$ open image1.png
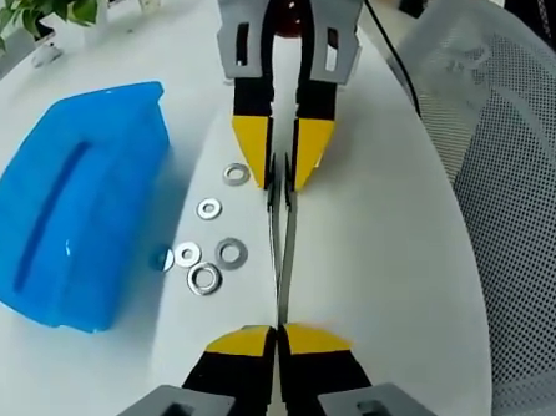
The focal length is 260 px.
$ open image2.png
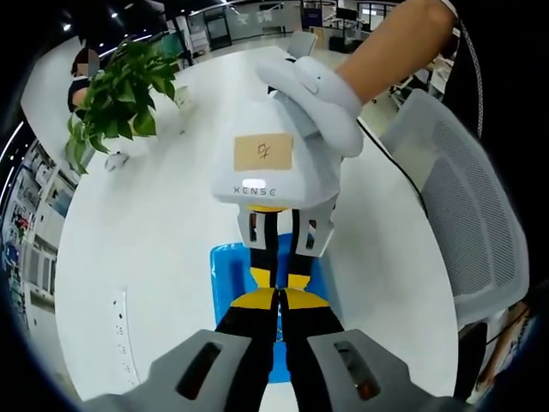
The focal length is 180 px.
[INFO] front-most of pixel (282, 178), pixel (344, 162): pixel (282, 178)
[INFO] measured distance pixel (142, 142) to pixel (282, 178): 24.9 inches
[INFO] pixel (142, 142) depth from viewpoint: 18.0 inches
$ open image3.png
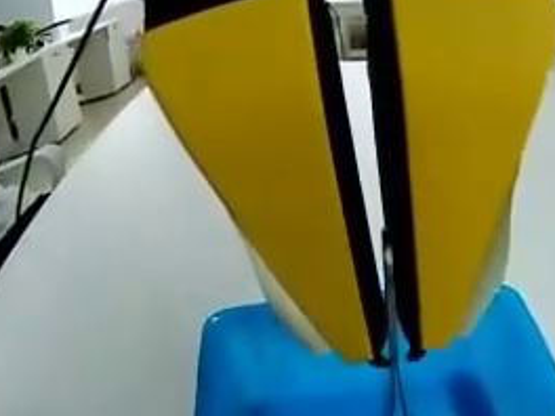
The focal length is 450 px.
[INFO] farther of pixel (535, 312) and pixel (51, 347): pixel (51, 347)
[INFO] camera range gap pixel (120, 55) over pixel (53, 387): 153.6 inches
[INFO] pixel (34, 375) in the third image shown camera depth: 8.8 inches
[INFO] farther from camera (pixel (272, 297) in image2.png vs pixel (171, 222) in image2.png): pixel (171, 222) in image2.png
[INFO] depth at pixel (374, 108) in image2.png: 66.0 inches
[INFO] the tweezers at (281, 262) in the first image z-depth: 5.7 inches
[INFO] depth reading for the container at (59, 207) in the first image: 6.2 inches
